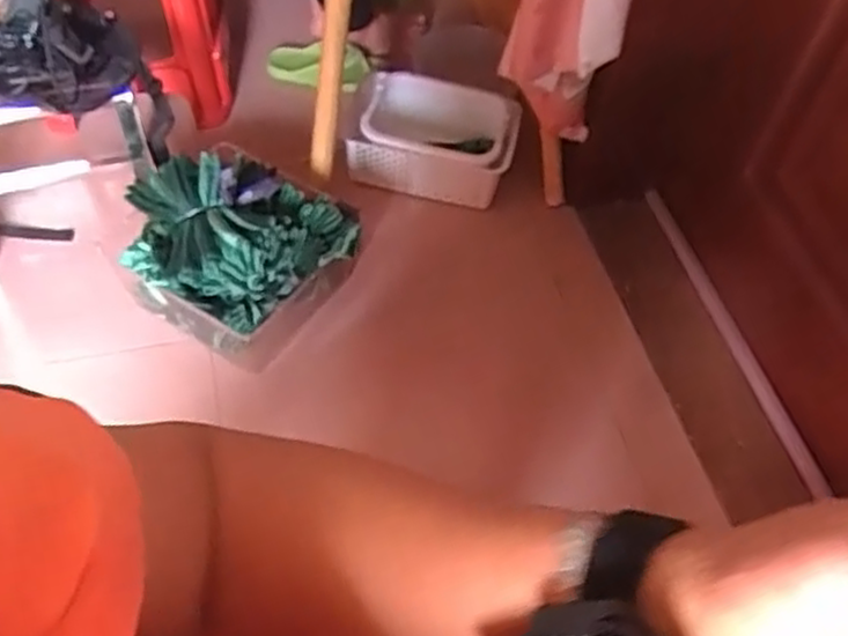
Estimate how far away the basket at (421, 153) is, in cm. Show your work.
Edges: (350, 122), (512, 160)
Actual span ≈ 33.0 cm
Span in the image = √((512 − 350)² + (160 − 122)²) = 166 px
Focal length ≈ 820 px
Distance = focal length × actual span / span in the image = 820 × 33.0 / 166 = 163.0 cm
